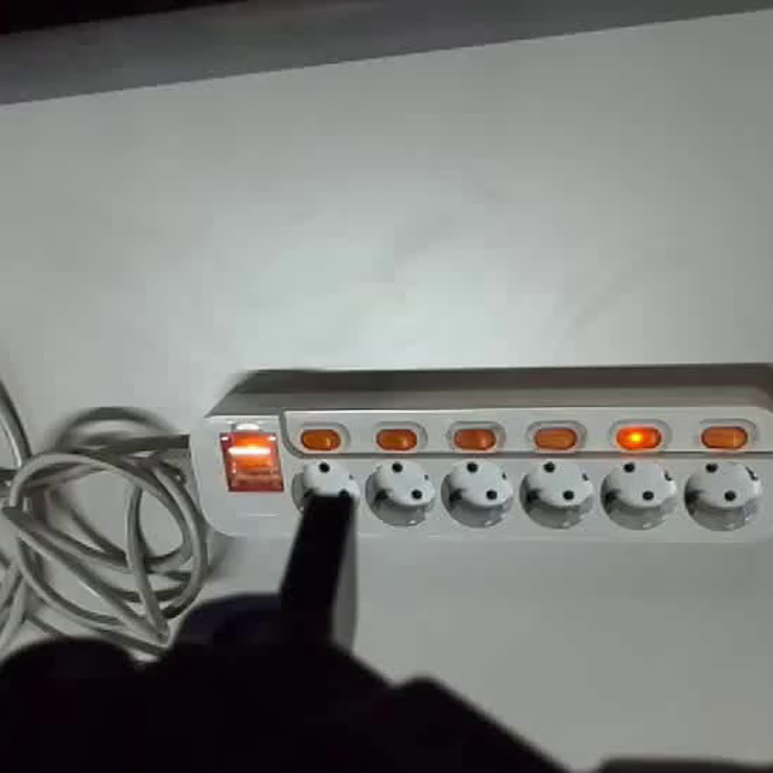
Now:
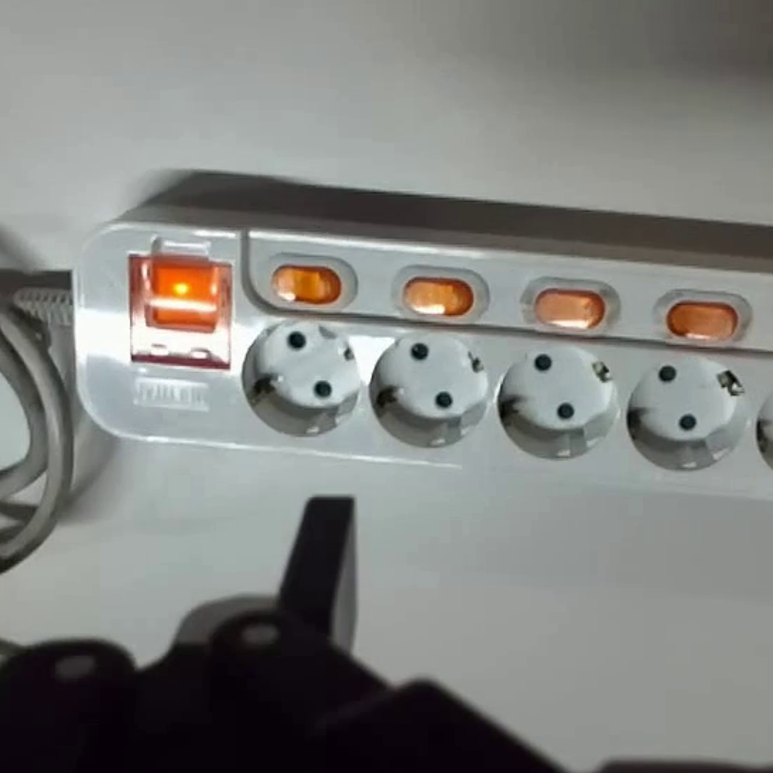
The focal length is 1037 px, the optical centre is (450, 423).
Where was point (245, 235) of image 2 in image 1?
[282, 415]
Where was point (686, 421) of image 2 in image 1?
[567, 494]
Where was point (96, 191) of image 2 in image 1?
[203, 388]
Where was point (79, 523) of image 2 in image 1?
[216, 582]
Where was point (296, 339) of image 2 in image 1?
[324, 467]
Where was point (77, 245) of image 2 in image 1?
[193, 424]
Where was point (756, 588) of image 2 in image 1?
[645, 592]
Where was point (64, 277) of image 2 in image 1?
[187, 442]
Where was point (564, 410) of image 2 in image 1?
[490, 494]
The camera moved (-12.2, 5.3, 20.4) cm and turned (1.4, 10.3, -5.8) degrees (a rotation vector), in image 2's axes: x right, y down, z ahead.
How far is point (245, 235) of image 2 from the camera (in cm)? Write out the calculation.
Match in image 1: (282, 415)
Lens distortion: small
With the camera's turn undone = (282, 415) rotated by (-1.4, -10.3, 5.8) degrees = (84, 413)
Parallax in y = 413 - 235 = 178 px
Pixels from centre = 413 - 423 = -10 px
Depth = (focal length * move down - pixels from centre * move ahead) / parallax = (1037 * 5.3 - (-10) * 20.4) / 178 = (5496.1 - (-204)) / 178 = 5700.1 / 178 = 32.0 cm
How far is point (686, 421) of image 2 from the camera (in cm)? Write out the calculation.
Match in image 1: (567, 494)
Lens distortion: small
With the camera's turn undone = (567, 494) rotated by (-1.4, -10.3, 5.8) degrees = (371, 521)
Parallax in x = 371 - 686 = -315 px
Pixels from centre = 371 - 450 = -79 px
Depth = (focal length * move right - pixels from centre * move ahead) / parallax = (1037 * (-12.2) - (-79) * 20.4) / (-315) = (-12651.4 - (-1611.6)) / (-315) = -11039.8 / (-315) = 35.0 cm
